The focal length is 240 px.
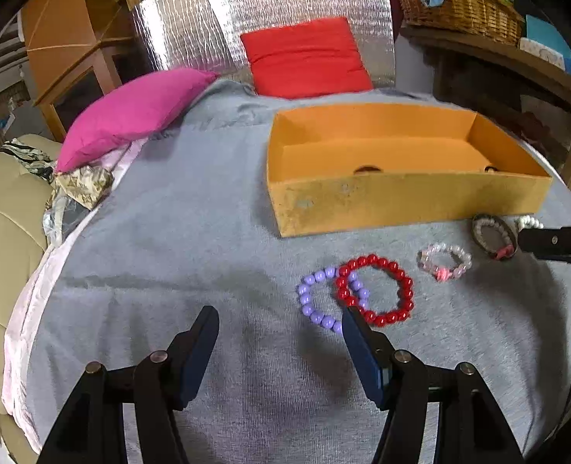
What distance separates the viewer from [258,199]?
0.284 meters

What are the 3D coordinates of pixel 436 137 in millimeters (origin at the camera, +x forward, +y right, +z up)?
(326, 260, 168)

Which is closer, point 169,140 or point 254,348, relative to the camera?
point 254,348

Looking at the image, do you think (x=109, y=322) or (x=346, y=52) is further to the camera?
(x=346, y=52)

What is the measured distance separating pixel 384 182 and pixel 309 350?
0.467 ft

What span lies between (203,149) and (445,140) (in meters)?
0.452

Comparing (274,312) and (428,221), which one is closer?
(274,312)

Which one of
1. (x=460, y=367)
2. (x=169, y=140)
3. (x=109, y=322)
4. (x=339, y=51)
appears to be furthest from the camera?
(x=339, y=51)

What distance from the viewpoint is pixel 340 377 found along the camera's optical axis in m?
0.135

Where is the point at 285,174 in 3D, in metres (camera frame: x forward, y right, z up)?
(0.303, 0.000, 0.076)

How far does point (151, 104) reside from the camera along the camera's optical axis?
0.352 m

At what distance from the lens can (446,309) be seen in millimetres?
147

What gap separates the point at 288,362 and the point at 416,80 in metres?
1.205

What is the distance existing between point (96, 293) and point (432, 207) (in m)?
0.389

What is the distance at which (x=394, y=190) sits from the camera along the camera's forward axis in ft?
0.601

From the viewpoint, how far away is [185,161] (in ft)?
1.349

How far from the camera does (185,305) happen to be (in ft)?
0.634

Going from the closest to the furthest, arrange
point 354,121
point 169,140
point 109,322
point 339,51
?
point 109,322
point 354,121
point 169,140
point 339,51

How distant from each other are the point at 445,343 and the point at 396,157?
249 mm

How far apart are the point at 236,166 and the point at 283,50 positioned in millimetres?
621

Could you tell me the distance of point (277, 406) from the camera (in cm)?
12.7

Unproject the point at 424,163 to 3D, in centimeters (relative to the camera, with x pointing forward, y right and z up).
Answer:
(27.5, 19.0, 9.7)

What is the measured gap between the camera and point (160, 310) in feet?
0.631
